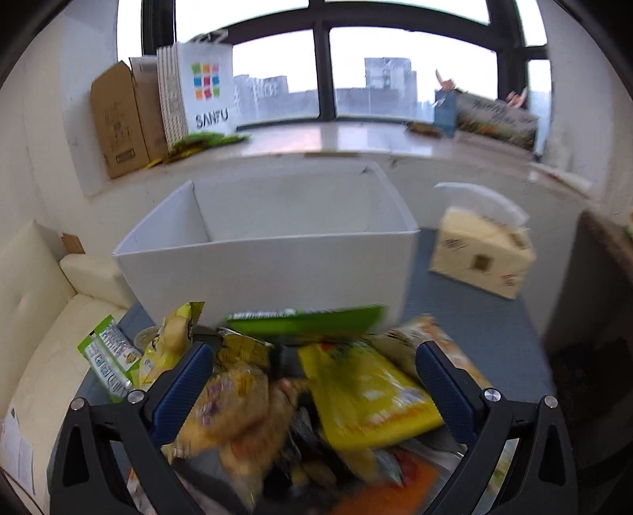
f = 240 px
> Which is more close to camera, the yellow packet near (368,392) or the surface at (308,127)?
The yellow packet near (368,392) is closer.
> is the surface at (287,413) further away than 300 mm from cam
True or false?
false
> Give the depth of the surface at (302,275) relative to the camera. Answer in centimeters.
It's about 19.2 cm away.
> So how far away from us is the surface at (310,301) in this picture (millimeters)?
The camera is 211 mm from the surface at (310,301).
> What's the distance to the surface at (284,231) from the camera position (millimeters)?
Depth: 387 mm.
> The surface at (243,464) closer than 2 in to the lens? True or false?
false
